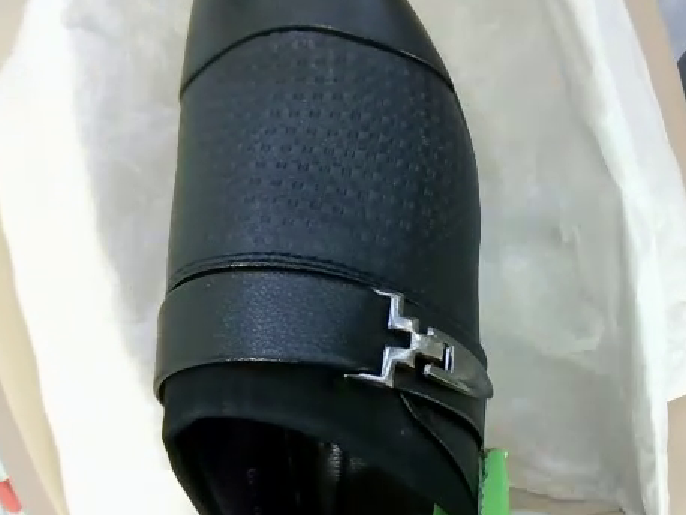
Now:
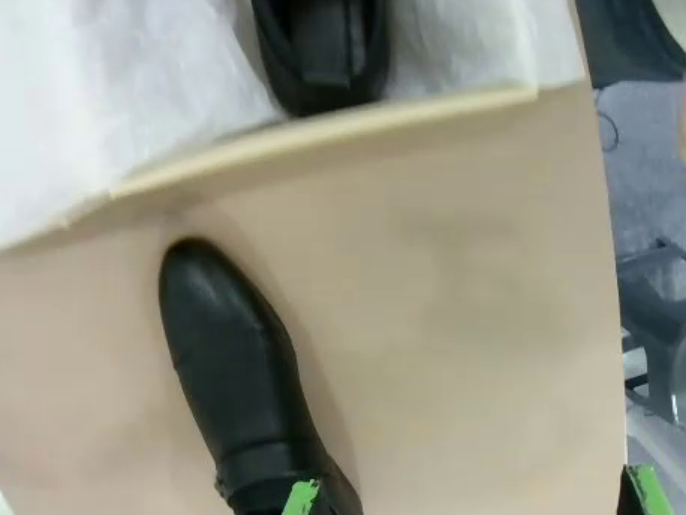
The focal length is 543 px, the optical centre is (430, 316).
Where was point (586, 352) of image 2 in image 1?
out of view
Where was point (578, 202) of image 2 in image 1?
out of view
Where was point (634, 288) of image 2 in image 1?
out of view
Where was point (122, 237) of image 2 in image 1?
out of view
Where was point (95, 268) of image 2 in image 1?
out of view
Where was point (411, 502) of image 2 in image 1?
out of view
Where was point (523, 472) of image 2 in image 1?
out of view
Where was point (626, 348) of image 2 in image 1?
out of view
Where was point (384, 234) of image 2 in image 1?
out of view
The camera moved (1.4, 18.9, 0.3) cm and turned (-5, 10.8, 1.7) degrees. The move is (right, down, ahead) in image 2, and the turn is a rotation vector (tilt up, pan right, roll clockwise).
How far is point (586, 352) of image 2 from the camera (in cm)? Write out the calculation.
Same point in image 1: out of view, so can't triangulate
Depth ≈ 41.7 cm
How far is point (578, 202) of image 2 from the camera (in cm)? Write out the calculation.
Same point in image 1: out of view, so can't triangulate
Depth ≈ 37.6 cm
